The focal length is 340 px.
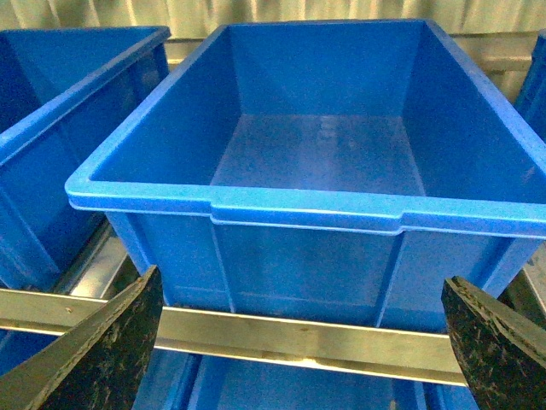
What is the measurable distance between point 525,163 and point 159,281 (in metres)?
0.28

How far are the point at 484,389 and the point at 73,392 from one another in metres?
0.09

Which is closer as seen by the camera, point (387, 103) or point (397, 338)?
point (397, 338)

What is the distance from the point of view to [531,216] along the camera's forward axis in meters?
0.20

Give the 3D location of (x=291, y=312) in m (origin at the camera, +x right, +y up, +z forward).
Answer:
(0.017, -0.096, 0.319)

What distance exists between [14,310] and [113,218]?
0.769 ft

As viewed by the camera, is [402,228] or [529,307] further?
[529,307]

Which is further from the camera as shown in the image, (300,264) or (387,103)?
(387,103)

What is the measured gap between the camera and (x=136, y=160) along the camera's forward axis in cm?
31.3

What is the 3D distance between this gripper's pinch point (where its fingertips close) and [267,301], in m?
0.22

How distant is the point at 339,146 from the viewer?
591mm

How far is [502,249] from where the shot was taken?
22.8 centimetres

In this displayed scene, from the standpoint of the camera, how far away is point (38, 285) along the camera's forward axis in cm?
37.6

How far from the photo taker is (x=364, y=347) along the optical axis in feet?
1.04

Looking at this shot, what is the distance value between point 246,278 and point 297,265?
0.05 metres

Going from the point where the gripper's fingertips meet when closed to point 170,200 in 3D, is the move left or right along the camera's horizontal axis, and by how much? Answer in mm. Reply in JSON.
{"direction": "left", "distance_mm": 76}

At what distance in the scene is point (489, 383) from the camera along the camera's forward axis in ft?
0.26

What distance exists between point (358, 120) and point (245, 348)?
0.49 metres

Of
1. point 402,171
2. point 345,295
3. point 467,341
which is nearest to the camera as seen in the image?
point 467,341

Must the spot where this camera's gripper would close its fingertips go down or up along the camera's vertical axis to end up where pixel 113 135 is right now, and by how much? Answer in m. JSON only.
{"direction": "up", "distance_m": 0.087}

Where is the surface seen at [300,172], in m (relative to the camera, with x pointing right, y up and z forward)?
(0.044, 0.059, 0.538)

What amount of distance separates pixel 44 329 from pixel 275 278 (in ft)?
0.98

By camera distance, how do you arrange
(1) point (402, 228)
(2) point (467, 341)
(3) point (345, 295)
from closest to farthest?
(2) point (467, 341), (1) point (402, 228), (3) point (345, 295)

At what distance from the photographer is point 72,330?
7.2 centimetres

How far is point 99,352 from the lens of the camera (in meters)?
0.07

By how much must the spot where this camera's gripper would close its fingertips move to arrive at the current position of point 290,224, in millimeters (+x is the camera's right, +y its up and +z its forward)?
(3, 13, 114)

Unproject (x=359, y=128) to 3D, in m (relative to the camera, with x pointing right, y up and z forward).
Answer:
(0.163, 0.153, 0.641)
